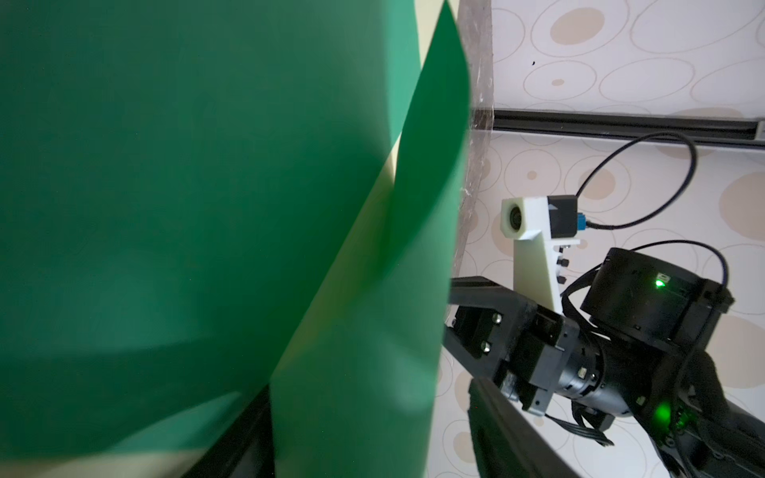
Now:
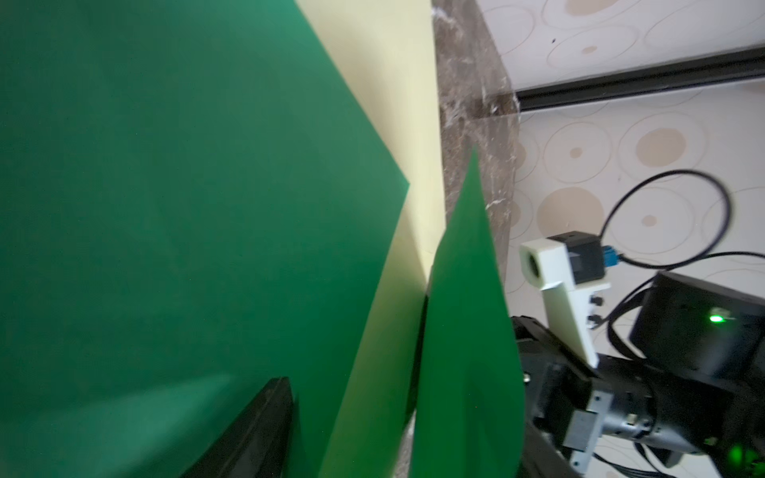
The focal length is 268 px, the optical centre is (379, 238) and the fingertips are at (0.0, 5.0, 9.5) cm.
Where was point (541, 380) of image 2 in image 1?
[512, 321]
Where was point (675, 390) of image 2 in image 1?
[618, 352]
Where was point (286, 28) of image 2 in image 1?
out of view
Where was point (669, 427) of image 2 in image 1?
[610, 384]
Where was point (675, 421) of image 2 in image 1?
[615, 379]
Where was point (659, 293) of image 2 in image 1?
[614, 262]
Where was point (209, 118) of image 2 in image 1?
out of view
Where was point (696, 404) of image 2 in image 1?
[632, 365]
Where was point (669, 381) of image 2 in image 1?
[612, 345]
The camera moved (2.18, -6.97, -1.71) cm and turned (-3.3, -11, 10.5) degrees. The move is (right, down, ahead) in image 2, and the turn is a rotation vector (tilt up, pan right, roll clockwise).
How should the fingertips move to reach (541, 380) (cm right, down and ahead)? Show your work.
Same point in image 1: (512, 321)
Lens distortion: small
Without the rotation = (512, 321) rotated by (3.3, 11, -10.5) degrees = (595, 281)
Parallax in y = 281 − 380 = -99 px
Pixels from centre = 281 − 238 = 43 px
Depth = (focal length × move down − pixels from centre × move ahead) ÷ parallax = (268 × (-6.97) − 43 × (-1.71)) ÷ (-99) = (-1867.96 − (-73.53)) ÷ (-99) = -1794.43 ÷ (-99) = 18.1 cm
Right of the camera ≈ 10.9 cm
Down from the camera ≈ 9.1 cm
Offset = (right, down, depth) − fingertips = (10.9, 9.1, 18.1) − (0.0, 5.0, 9.5) = (10.9, 4.1, 8.6) cm
Would the fingertips close on that exact spot? no
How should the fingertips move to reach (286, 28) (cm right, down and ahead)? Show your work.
Same point in image 1: out of view, so can't triangulate
Depth by eye ≈ 9.4 cm
Right of the camera ≈ -3.2 cm
Down from the camera ≈ -6.9 cm
Offset = (right, down, depth) − fingertips = (-3.2, -6.9, 9.4) − (0.0, 5.0, 9.5) = (-3.2, -11.9, -0.1) cm
Would the fingertips close on that exact spot? no
